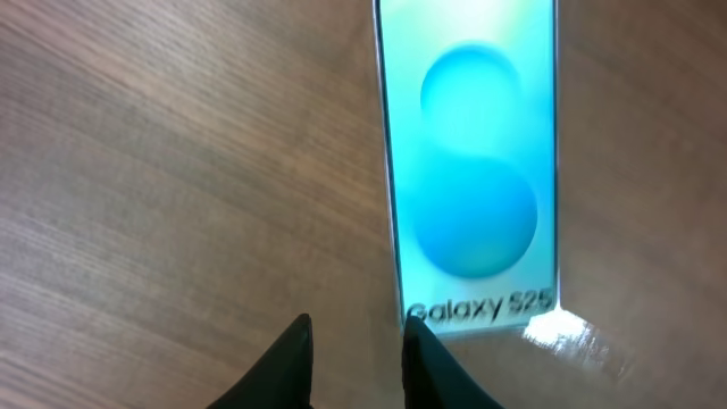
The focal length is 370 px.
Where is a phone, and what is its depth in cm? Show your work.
Position in the image: (468, 50)
Opposite edges: (386, 167), (556, 166)
Size in the image = √((556 - 386)² + (167 - 166)²) = 170 px
True size ≈ 7.0 cm
Distance from the camera = focal length × true size / size in the image = 370 × 7.0 / 170 = 15.2 cm
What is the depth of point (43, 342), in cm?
15.4
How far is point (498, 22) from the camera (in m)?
0.14
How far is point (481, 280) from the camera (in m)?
0.16
